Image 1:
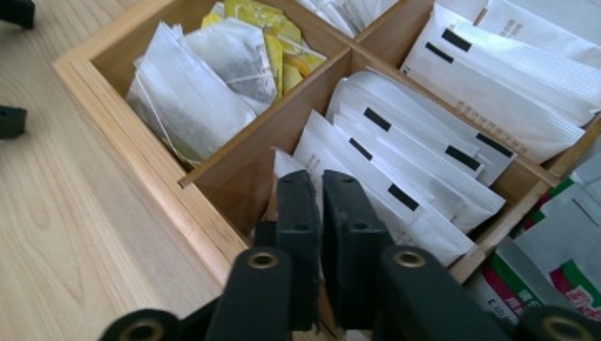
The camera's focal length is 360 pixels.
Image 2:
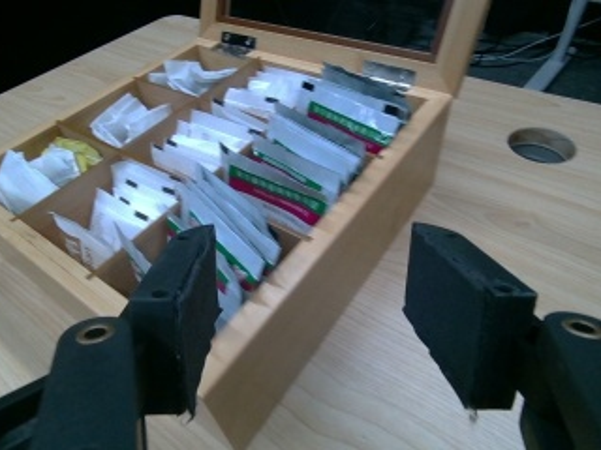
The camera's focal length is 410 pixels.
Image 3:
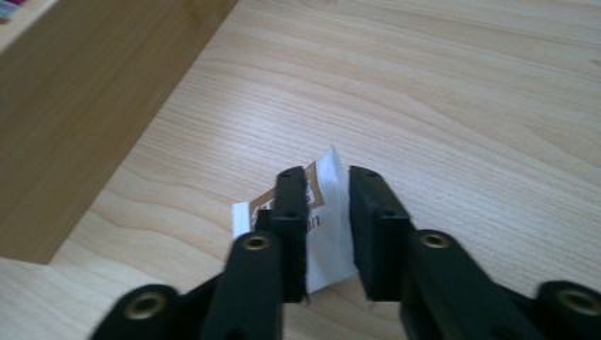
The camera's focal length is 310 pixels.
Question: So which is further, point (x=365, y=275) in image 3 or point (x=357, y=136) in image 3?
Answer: My answer is point (x=357, y=136) in image 3.

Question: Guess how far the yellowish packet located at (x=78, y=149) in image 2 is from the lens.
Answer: Roughly 25.6 cm from the viewpoint.

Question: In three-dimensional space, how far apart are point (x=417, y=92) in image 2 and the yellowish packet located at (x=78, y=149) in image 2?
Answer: Around 22.2 cm, point to point.

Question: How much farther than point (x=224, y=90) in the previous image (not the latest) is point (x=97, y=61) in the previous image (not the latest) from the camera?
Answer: 22.6 cm, approximately.

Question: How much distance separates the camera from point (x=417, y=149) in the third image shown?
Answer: Approximately 15.6 cm.

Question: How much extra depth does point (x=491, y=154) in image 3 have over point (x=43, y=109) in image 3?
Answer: About 2.4 cm.

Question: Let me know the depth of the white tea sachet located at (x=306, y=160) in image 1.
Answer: 13.0 cm or so.

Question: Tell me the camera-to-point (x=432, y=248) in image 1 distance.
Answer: That's 10.2 cm.

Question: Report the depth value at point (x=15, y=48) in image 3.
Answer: Around 11.3 cm.

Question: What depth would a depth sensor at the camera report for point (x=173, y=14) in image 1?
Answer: The depth is 14.1 cm.

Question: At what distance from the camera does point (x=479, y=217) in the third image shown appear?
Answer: Close to 13.8 cm.

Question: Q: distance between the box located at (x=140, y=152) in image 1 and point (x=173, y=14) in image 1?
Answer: approx 6.4 cm

